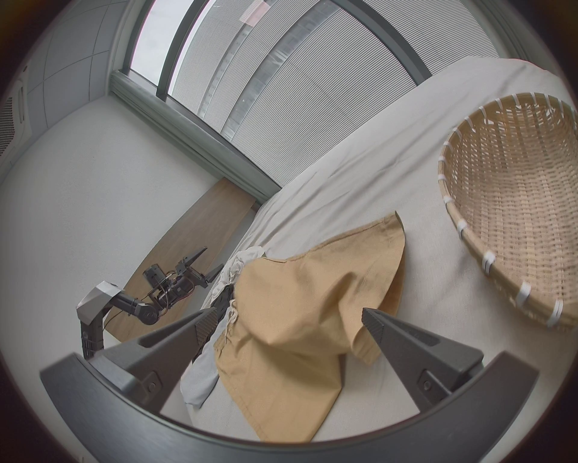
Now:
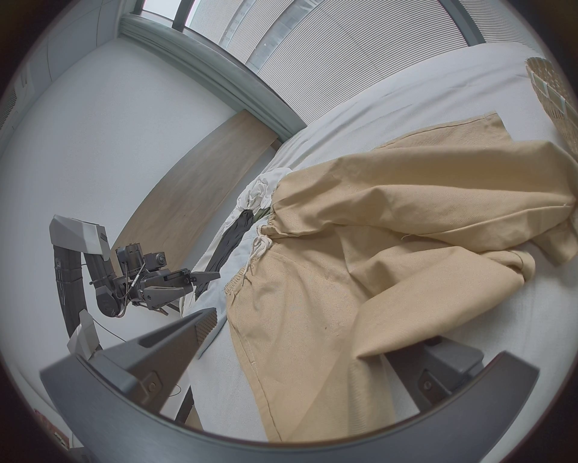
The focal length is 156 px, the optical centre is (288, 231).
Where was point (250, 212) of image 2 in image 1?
[232, 287]
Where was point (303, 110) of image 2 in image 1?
[278, 172]
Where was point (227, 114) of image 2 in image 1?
[209, 182]
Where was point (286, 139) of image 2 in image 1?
[263, 201]
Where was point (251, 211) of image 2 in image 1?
[232, 285]
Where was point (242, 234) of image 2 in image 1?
[225, 309]
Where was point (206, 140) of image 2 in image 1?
[192, 210]
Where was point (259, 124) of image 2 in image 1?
[239, 190]
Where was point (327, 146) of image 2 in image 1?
[288, 228]
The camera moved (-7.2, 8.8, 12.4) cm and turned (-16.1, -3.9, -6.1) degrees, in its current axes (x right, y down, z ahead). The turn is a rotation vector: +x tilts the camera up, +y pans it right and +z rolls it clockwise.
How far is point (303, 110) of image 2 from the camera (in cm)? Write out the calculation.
Match in image 1: (278, 172)
Lens distortion: too large to triangulate
Depth ≈ 102.3 cm
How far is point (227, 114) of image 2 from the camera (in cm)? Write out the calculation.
Match in image 1: (209, 182)
Lens distortion: too large to triangulate
Depth ≈ 106.6 cm
